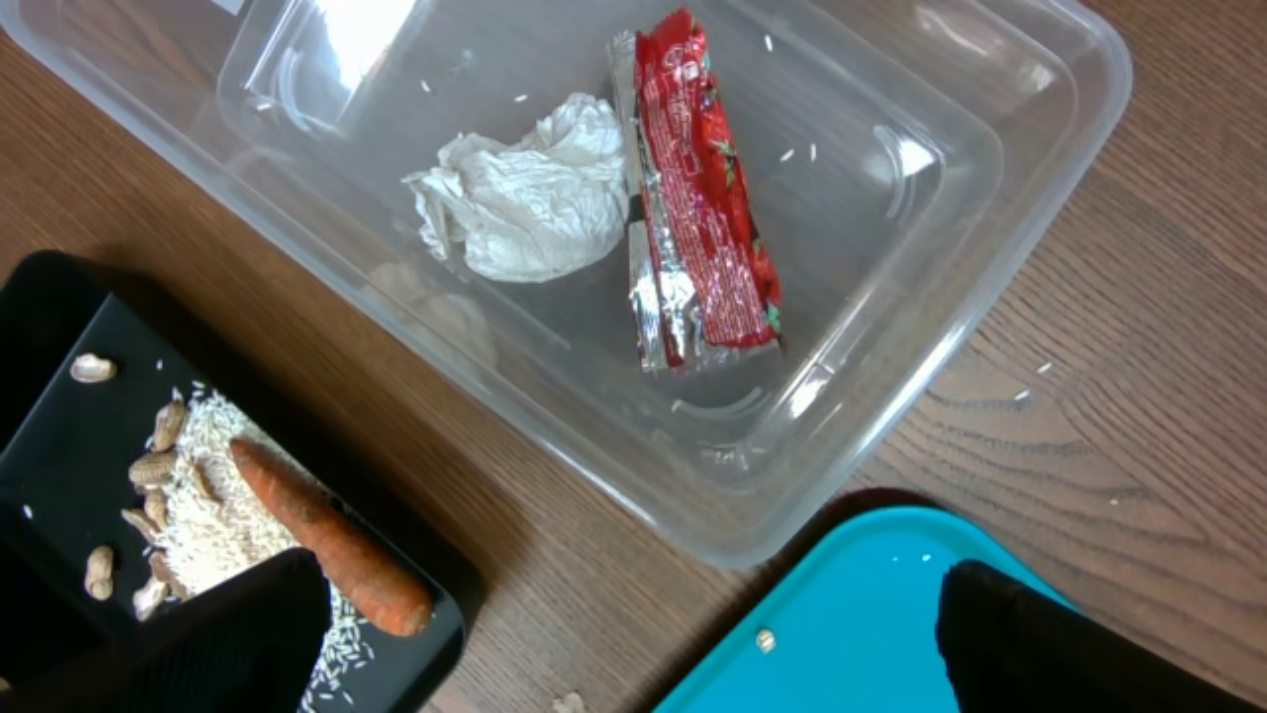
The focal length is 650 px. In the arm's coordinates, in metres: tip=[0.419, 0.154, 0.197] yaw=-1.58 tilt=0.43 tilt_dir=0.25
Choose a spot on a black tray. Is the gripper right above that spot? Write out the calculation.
Black tray: at (76, 426)
Spot straight below the gripper: (683, 416)
Offset right in the image ≈ -0.317 m
Offset up in the image ≈ -0.014 m
Image right, in the arm's axes = (cos(yaw), sin(yaw)) = (cos(-1.58), sin(-1.58)) = (-0.009, -1.000)
Image up, in the arm's axes = (-sin(yaw), cos(yaw)) = (1.000, -0.009)
Move = offset right × image right + offset up × image up = -0.317 × (-0.009, -1.000) + (-0.014) × (1.000, -0.009) = (-0.011, 0.317) m
New position = tip + move = (0.419, 0.154) + (-0.011, 0.317) = (0.408, 0.471) m
Length of the move = √((-0.011)² + 0.317²) = 0.317 m
Lined up (within 0.02 m)? 0.317 ≥ 0.02, so no
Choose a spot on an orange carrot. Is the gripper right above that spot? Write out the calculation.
Orange carrot: at (385, 593)
Spot straight below the gripper: (683, 416)
Offset right in the image ≈ -0.132 m
Offset up in the image ≈ -0.080 m
Image right, in the arm's axes = (cos(yaw), sin(yaw)) = (cos(-1.58), sin(-1.58)) = (-0.009, -1.000)
Image up, in the arm's axes = (-sin(yaw), cos(yaw)) = (1.000, -0.009)
Move = offset right × image right + offset up × image up = -0.132 × (-0.009, -1.000) + (-0.080) × (1.000, -0.009) = (-0.079, 0.133) m
New position = tip + move = (0.419, 0.154) + (-0.079, 0.133) = (0.340, 0.287) m
Length of the move = √((-0.079)² + 0.133²) = 0.155 m
Lined up (within 0.02 m)? 0.155 ≥ 0.02, so no
